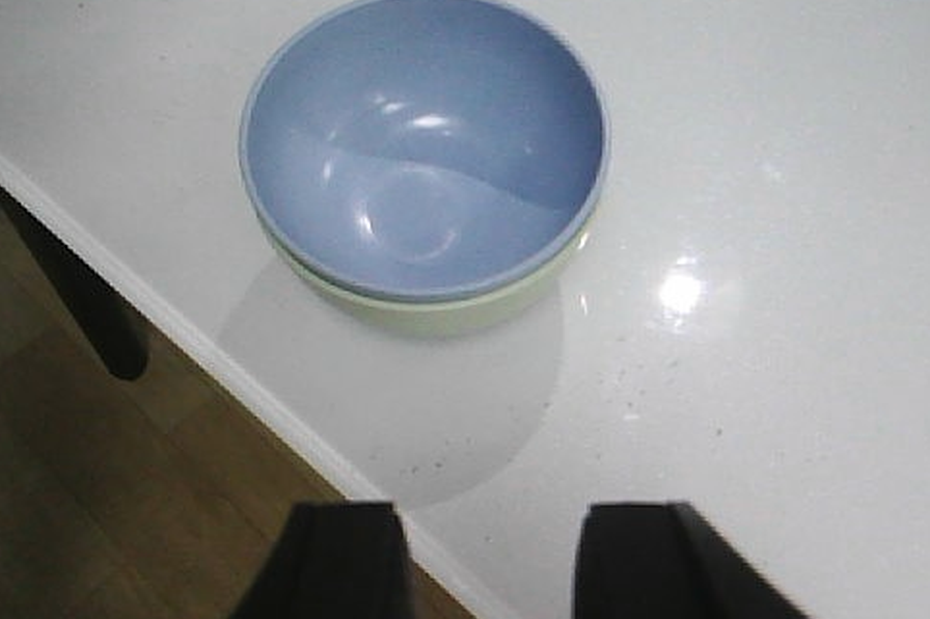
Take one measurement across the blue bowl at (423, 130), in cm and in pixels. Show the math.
True span ≈ 13.3 cm
Opposite edges: (240, 146), (604, 146)
Apparent span = 604 - 240 = 364 px
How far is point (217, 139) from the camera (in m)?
0.442
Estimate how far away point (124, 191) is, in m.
0.427
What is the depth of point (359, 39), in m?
0.377
